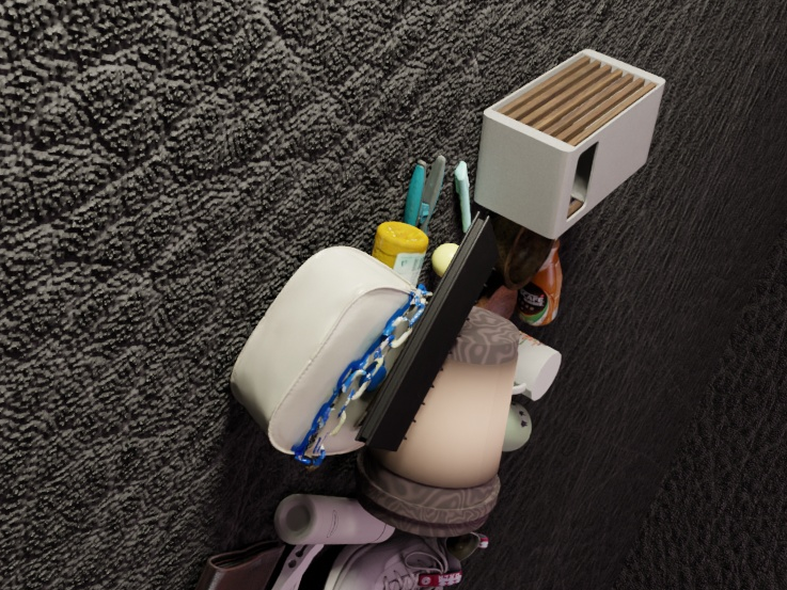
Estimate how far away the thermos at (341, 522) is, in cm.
114.3
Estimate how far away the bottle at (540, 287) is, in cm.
133.2
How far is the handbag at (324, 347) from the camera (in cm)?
92.3
